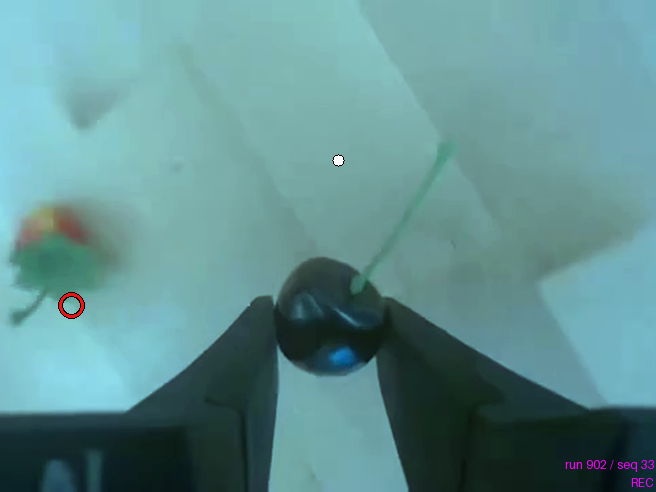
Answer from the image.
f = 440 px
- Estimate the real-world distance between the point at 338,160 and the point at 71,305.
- 10.9 centimeters
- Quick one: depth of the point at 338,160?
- 12.5 centimeters
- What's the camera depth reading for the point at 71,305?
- 15.3 centimeters
